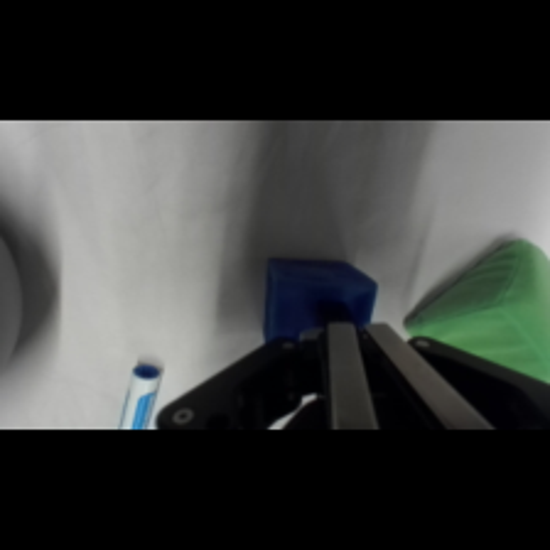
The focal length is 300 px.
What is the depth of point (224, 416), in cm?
8.1
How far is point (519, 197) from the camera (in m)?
0.204
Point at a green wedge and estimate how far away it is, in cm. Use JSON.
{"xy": [492, 308], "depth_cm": 18.1}
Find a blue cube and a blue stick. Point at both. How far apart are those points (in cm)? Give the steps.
Blue cube: at (308, 293), depth ~ 15.4 cm
Blue stick: at (143, 391), depth ~ 20.1 cm
Gap in the image plane ~ 12.7 cm
Depth gap = 20.1 - 15.4 = 4.7 cm
Straight-line distance = sqrt(gap in the image plane**2 + depth gap**2) = sqrt(12.7**2 + 4.7**2) = 13.5 cm
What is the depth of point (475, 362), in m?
0.097
